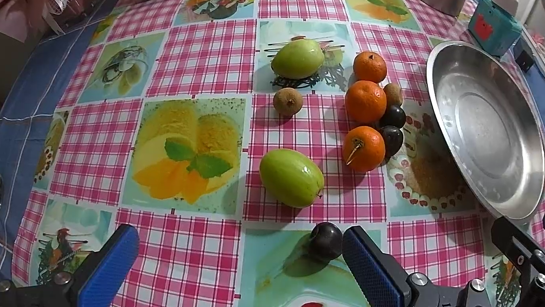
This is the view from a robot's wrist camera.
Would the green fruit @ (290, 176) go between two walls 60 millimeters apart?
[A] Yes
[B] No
[A] Yes
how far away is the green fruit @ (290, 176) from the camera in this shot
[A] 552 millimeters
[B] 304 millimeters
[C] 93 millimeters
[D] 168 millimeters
[D] 168 millimeters
